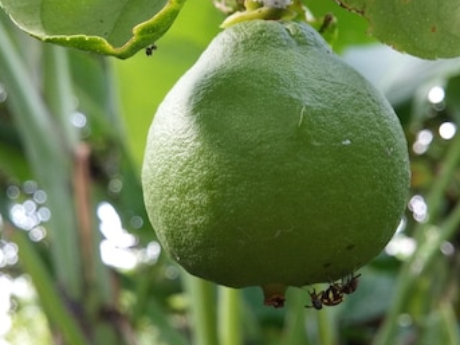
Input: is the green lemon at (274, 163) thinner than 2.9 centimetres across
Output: nope
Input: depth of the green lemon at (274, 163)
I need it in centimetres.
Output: Looks like 35.2 centimetres.
